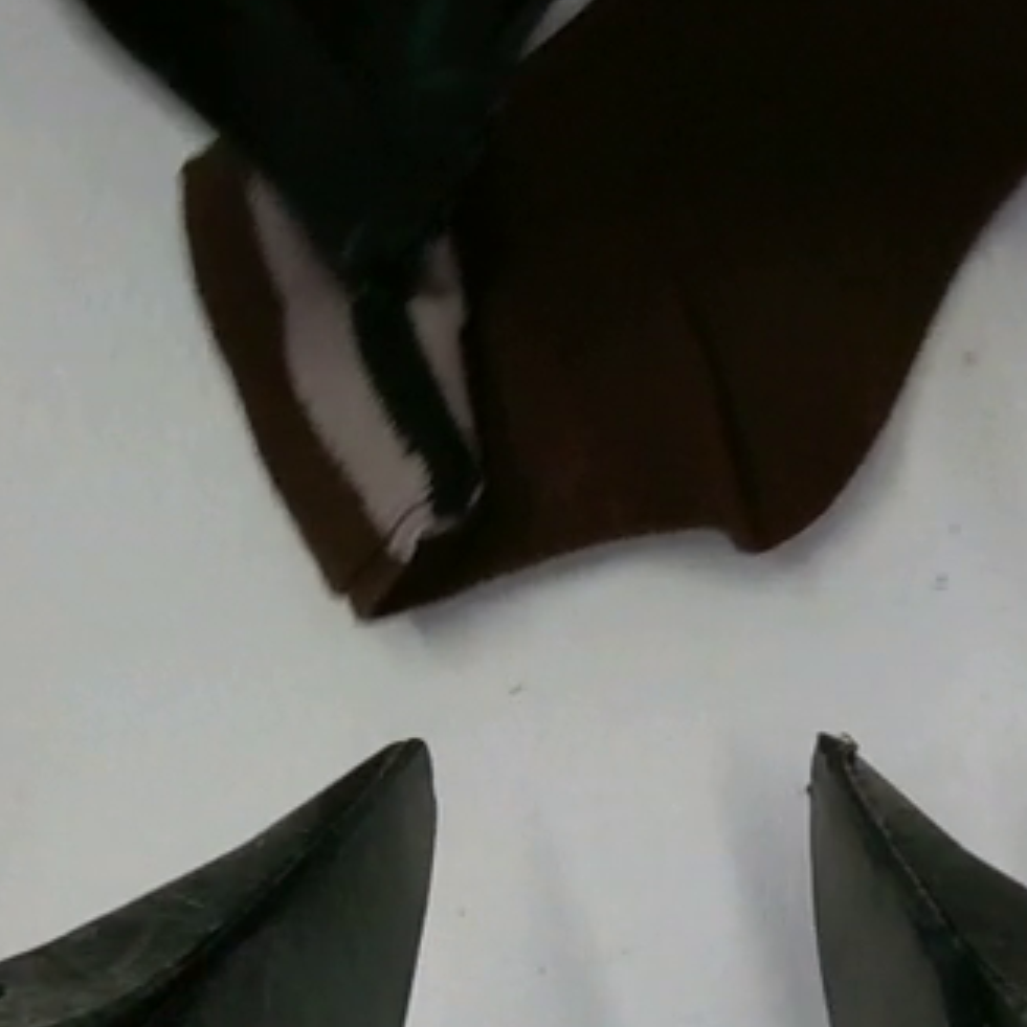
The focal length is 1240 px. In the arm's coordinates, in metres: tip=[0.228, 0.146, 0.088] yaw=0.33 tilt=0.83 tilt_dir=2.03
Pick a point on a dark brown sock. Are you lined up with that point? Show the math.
Dark brown sock: pixel (736, 186)
Going straight down, the gripper lands at: (698, 698)
Gap right in the picture ~ 0.007 m
Gap up in the picture ~ 0.092 m
Picture right, in the arm's axes = (cos(yaw), sin(yaw)) = (cos(0.33), sin(0.33)) = (0.946, 0.324)
Picture up, in the arm's axes = (-sin(yaw), cos(yaw)) = (-0.324, 0.946)
Move = gap right * picture right + gap up * picture up = 0.007 * (0.946, 0.324) + 0.092 * (-0.324, 0.946) = (-0.023, 0.089) m
Target = tip + move = (0.228, 0.146) + (-0.023, 0.089) = (0.205, 0.235) m
Distance to move = sqrt((-0.023)**2 + 0.089**2) = 0.092 m
Lined up (within 0.02 m)? 0.092 >= 0.02, so no
